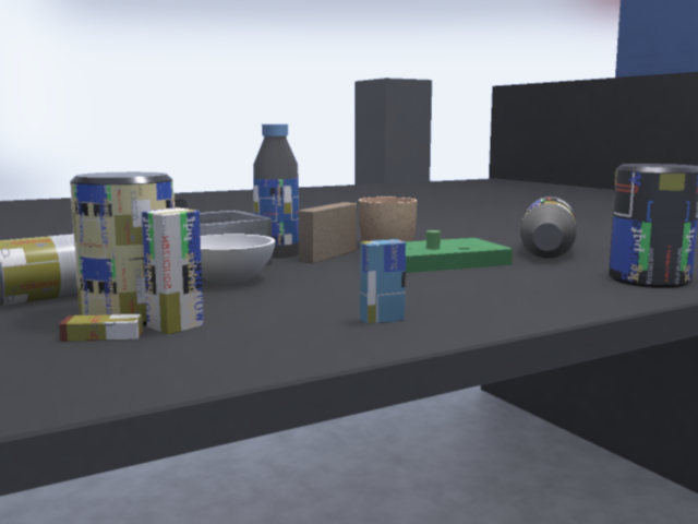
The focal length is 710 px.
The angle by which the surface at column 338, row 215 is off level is 90°.
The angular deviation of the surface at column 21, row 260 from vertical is 30°.
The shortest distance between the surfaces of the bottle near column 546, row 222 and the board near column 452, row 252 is 1 inch.
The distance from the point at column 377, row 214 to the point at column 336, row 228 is 2 inches.
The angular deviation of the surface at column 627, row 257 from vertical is 0°.
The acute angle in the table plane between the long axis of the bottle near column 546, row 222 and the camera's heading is 16°.
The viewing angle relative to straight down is 79°.
